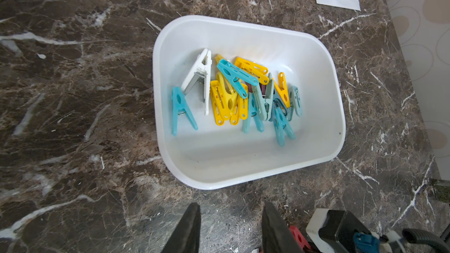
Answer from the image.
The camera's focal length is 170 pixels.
**Question:** Measure the gap from the fingertips to the storage box at (157, 50).
A: 13.9 centimeters
B: 24.0 centimeters
C: 41.6 centimeters
**Answer:** A

